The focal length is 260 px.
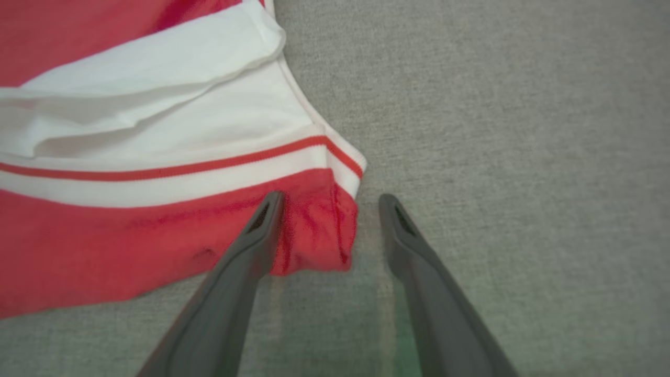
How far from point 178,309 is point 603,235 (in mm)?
157

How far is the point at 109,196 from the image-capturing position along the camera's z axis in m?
0.101

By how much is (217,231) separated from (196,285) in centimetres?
2.2

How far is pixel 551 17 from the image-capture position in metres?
0.123

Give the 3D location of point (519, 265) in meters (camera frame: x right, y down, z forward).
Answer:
(0.065, 0.028, 0.087)

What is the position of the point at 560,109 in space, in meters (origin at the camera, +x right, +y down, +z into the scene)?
(0.096, -0.032, 0.105)

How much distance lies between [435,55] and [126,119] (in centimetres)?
14.2

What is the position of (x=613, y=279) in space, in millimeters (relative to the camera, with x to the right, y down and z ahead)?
(97, 33, 83)

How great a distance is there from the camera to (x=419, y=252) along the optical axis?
0.080 m

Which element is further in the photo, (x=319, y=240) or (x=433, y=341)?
(x=319, y=240)

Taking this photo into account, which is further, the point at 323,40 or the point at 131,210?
the point at 323,40

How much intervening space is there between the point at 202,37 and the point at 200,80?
24 mm

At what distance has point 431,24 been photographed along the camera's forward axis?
127 millimetres

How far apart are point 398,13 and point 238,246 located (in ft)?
0.446

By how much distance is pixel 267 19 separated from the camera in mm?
120

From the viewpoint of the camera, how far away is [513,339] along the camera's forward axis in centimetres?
8.0

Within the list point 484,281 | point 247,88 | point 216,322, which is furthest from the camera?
point 247,88

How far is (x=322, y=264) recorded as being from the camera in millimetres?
91

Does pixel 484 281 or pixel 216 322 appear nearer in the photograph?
pixel 216 322

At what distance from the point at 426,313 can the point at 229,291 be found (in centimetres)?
5.2

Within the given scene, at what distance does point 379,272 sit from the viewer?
90mm

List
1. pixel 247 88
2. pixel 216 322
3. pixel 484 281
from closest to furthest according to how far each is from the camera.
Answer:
pixel 216 322
pixel 484 281
pixel 247 88

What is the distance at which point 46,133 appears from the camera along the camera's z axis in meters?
0.104
